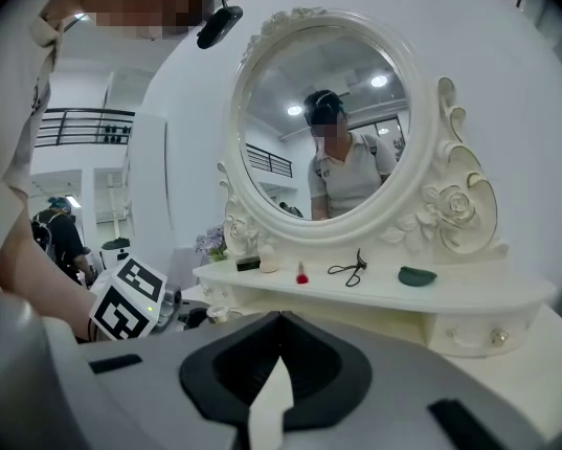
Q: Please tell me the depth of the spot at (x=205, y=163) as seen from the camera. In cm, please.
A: Somewhere near 63.9 centimetres.
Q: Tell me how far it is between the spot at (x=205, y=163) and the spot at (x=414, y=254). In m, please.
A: approx 0.769 metres
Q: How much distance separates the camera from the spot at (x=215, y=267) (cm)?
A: Roughly 44.4 centimetres.
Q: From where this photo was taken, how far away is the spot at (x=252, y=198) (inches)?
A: Its depth is about 16.2 inches.
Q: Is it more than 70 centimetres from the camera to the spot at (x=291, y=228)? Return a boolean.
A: false
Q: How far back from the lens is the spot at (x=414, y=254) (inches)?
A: Maybe 8.8 inches.
